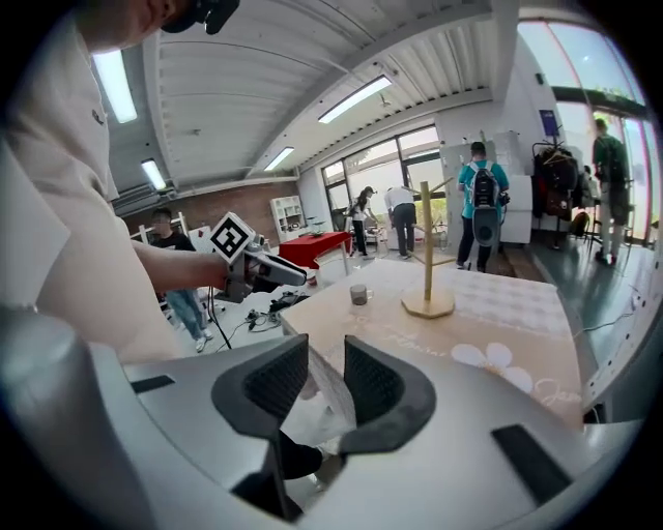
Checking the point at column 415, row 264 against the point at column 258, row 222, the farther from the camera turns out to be the point at column 258, row 222.
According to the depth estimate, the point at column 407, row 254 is 2.7 m from the camera.
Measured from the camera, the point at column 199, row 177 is 3.1 m away.
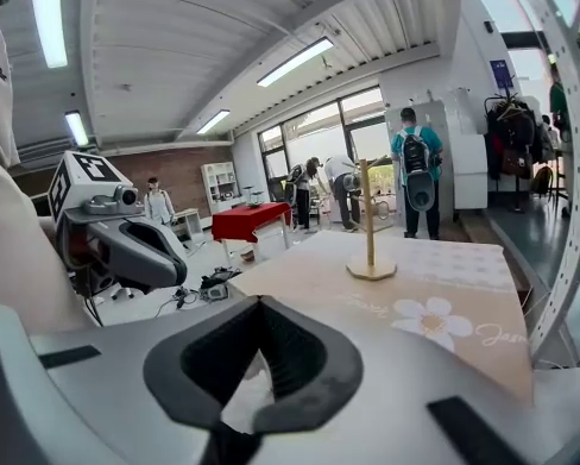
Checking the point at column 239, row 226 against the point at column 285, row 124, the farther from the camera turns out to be the point at column 285, row 124.
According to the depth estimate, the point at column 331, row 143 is 3.8 m from the camera.
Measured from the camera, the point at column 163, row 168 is 3.9 m away.
